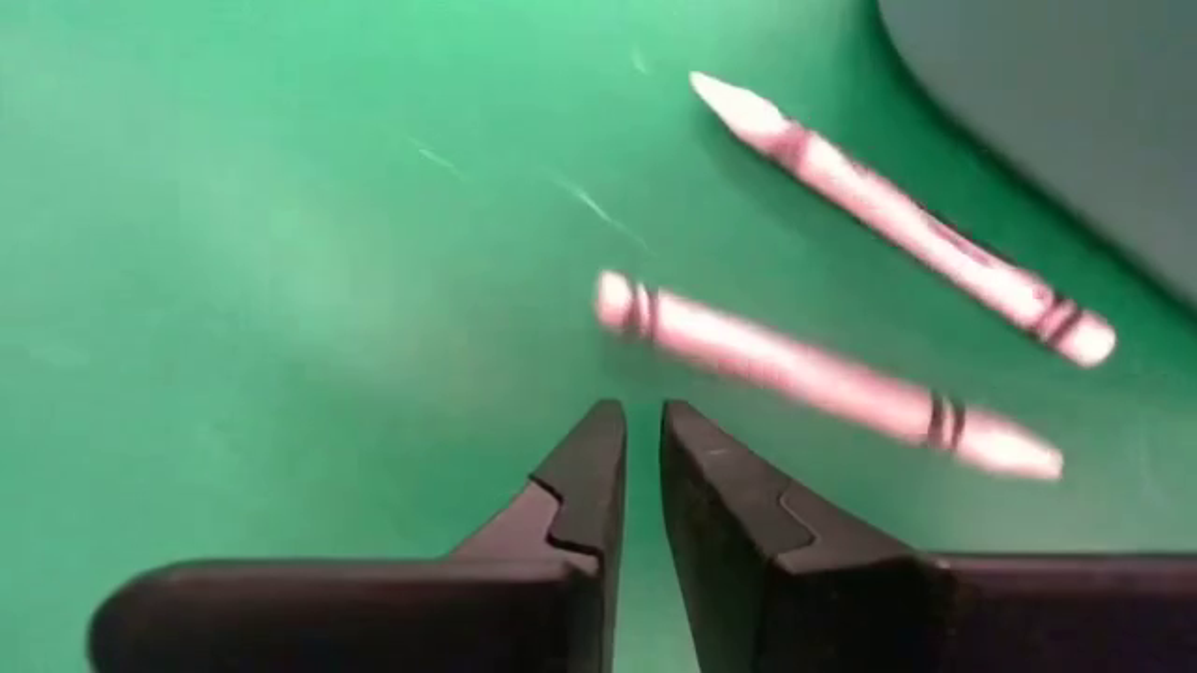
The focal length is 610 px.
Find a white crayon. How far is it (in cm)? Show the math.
Pixel: (1012, 290)
Endpoints: (693, 84), (1108, 353)
Size in pixels = √((1108 - 693)² + (353 - 84)²) = 495 px
Real size ≈ 9.9 cm
Distance from the camera = focal length · real size / size in pixels = 610 · 9.9 / 495 = 12.2 cm
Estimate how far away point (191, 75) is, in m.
0.139
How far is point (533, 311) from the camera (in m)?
0.128
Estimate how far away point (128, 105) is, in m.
0.139
